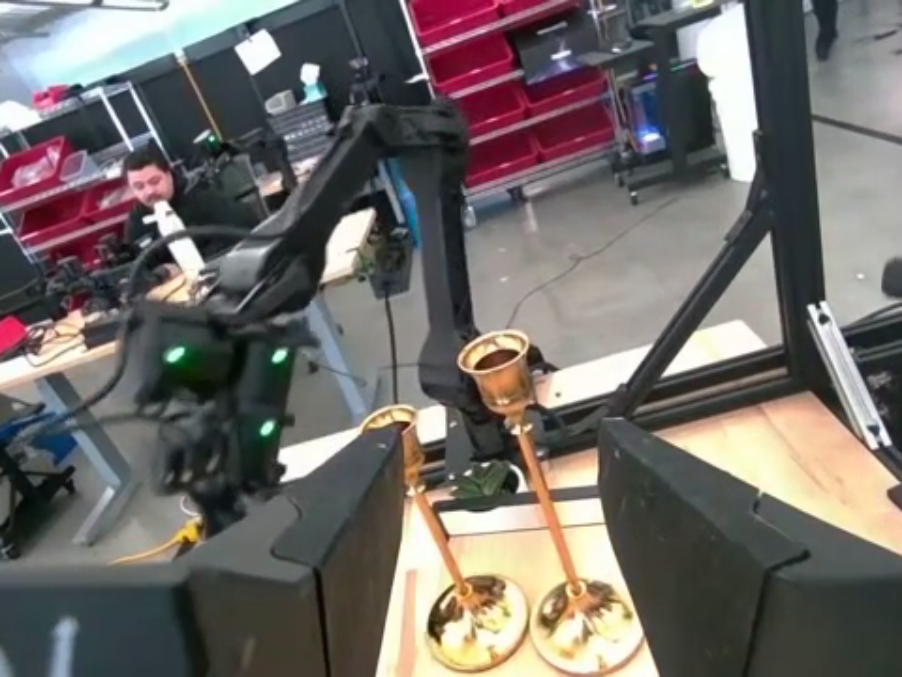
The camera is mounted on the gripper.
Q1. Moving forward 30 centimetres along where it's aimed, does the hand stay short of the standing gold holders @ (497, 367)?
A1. No.

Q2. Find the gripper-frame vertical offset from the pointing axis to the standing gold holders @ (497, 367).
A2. 4.2 centimetres down.

